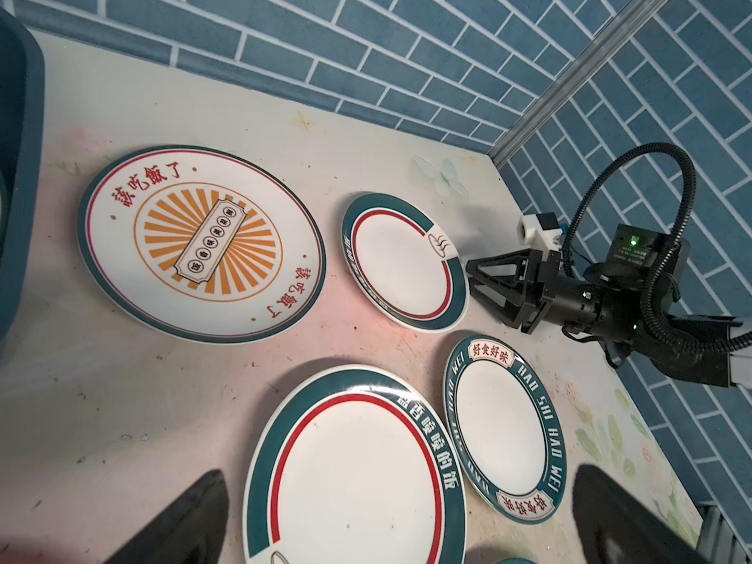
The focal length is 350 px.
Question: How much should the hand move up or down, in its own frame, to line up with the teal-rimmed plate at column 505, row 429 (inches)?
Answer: 9.0 in down

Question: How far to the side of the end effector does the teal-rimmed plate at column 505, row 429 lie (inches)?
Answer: 4.8 in to the right

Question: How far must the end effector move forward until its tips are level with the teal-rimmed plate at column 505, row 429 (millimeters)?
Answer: 219 mm

